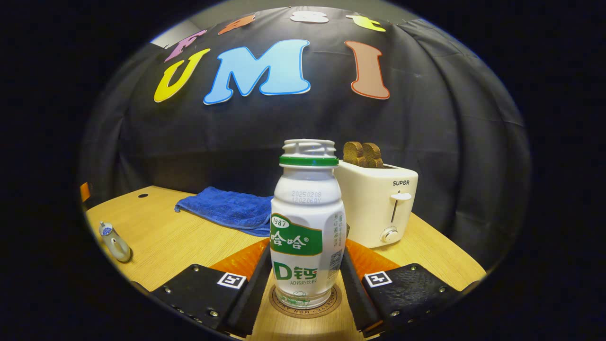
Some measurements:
<question>For this image, determine the depth of the point at (264,170).</question>
<answer>44.0 cm</answer>
<question>How far does the point at (240,161) lie from the point of view of this shot?</question>
<answer>43.2 cm</answer>
<question>I want the depth gap: how far behind the point at (268,105) is the point at (179,189)?</question>
<answer>9.1 cm</answer>
<question>Am I right that the point at (398,251) is closer to the camera than the point at (188,96), or not?</question>
<answer>yes</answer>
<question>what depth is the point at (252,121) at</question>
<answer>39.2 cm</answer>
